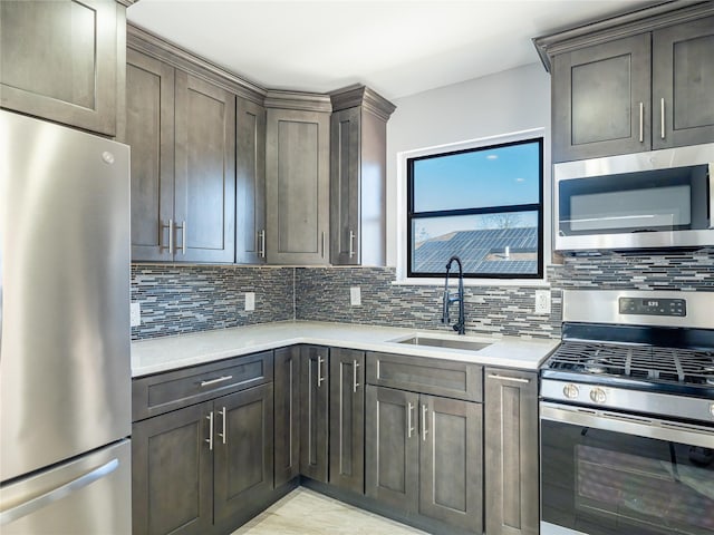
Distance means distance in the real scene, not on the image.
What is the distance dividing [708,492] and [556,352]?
74 centimetres

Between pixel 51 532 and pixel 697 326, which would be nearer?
pixel 51 532

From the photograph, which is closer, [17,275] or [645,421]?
[17,275]

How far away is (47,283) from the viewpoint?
133 cm

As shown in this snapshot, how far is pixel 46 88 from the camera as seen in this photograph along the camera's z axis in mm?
1422

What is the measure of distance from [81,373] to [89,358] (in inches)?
2.1

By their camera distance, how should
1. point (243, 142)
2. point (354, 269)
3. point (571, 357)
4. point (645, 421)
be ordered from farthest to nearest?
point (354, 269)
point (243, 142)
point (571, 357)
point (645, 421)

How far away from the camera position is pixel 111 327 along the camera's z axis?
1511mm

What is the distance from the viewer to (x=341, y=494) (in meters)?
2.50

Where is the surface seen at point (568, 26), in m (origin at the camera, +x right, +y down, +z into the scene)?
(1.00, -1.14, 2.06)

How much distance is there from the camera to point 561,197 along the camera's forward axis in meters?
2.08

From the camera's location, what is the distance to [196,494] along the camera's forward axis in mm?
1964

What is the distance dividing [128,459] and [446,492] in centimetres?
141

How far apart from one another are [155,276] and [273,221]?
0.77 m

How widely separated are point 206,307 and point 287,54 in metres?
1.57

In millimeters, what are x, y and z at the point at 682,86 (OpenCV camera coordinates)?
(1370, -764, 1839)

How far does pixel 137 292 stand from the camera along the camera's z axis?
2.40 metres

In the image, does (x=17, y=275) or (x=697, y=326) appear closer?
(x=17, y=275)

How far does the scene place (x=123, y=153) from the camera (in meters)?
1.57

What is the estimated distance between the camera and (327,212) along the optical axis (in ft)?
9.34

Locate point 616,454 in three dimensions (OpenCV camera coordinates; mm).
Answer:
(976, 703, 1643)

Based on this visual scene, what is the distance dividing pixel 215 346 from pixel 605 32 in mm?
2375

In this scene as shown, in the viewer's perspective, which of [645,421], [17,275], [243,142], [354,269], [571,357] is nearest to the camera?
[17,275]
